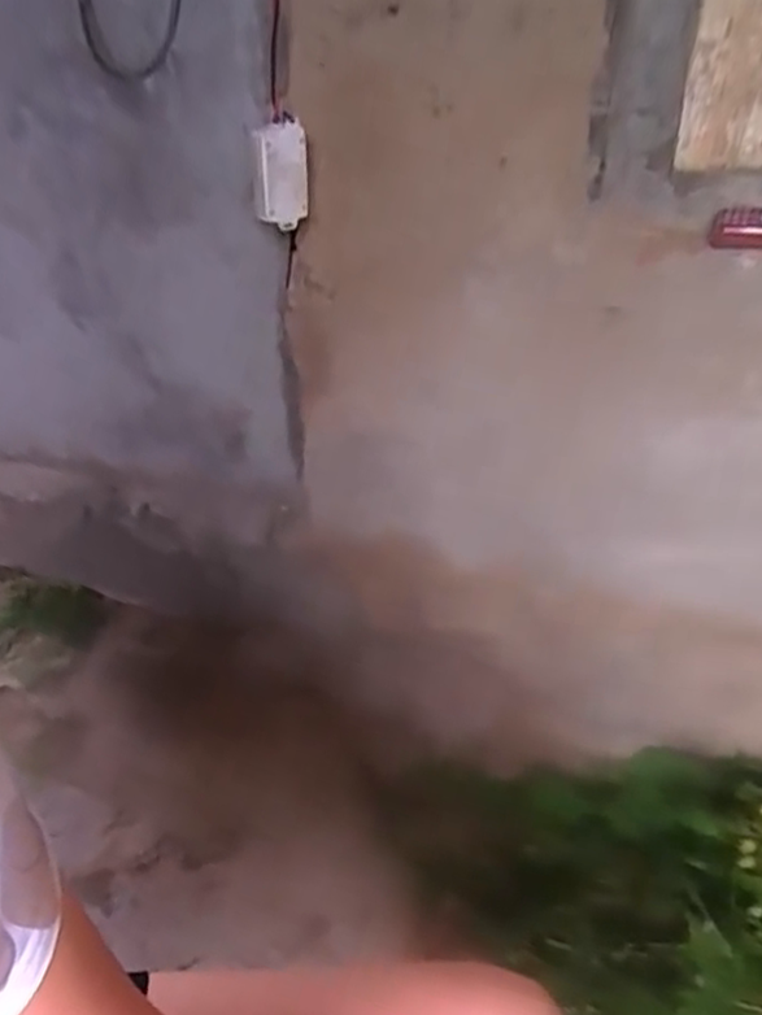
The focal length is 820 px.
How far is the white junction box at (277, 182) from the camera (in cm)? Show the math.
Opposite edges: (281, 118), (285, 233)
Actual size: about 11.9 cm
Size in the image = sqrt((285 - 281)^2 + (233 - 118)^2) = 115 px
Depth = focal length * actual size / size in the image = 820 * 11.9 / 115 = 84.9 cm
